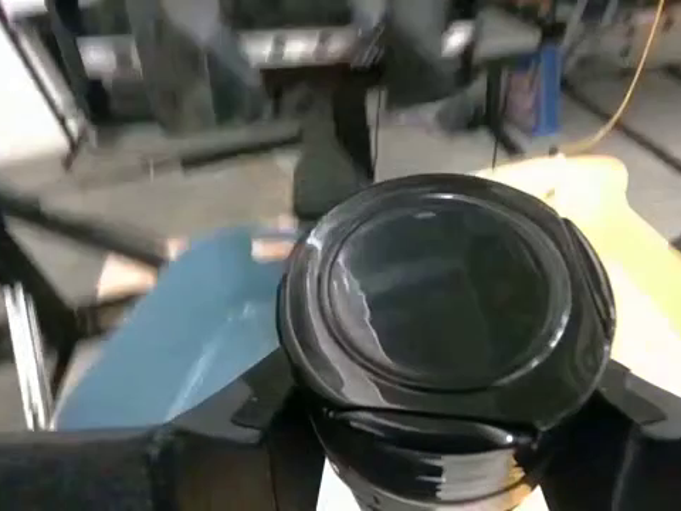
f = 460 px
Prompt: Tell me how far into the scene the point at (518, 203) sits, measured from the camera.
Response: 6.7 cm

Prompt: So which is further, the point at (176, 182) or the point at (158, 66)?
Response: the point at (176, 182)

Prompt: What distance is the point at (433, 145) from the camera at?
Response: 264.5 cm

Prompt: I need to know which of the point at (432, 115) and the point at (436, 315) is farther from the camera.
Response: the point at (432, 115)

